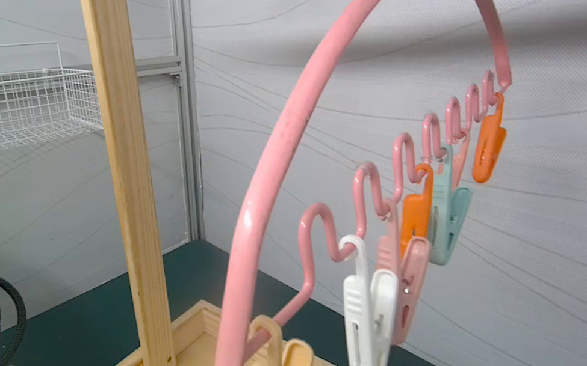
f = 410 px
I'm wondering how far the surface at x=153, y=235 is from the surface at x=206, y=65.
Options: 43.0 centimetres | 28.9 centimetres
43.0 centimetres
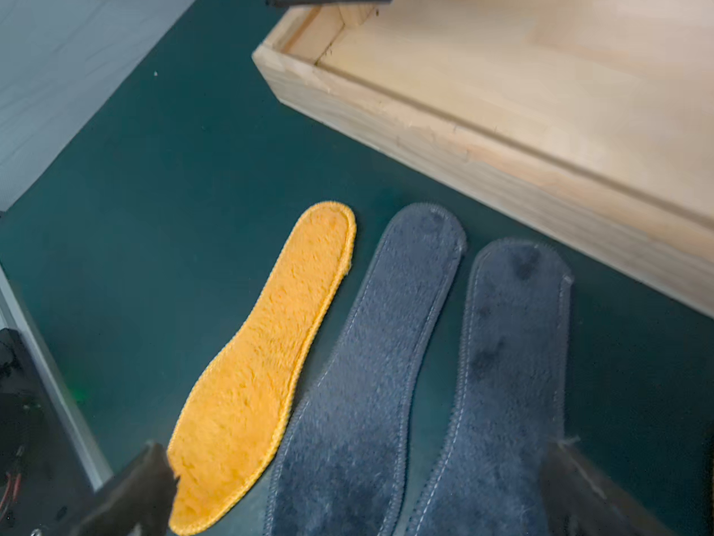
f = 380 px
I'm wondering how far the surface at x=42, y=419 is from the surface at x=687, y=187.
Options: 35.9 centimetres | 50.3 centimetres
50.3 centimetres
